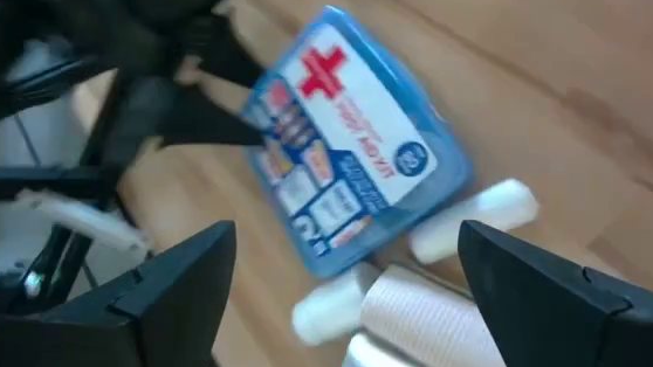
The estimated depth of the spot at (224, 99) from the camera is 14.3 inches.
Along the camera's viewing axis, the spot at (396, 228) is 9.4 inches out.
The spot at (623, 98) lies at roughly 8.4 inches from the camera.
From where the picture was taken, the spot at (564, 127) is about 9.0 inches away.
The real-world distance between the spot at (623, 98) and the spot at (607, 26) is approximately 1.7 inches.
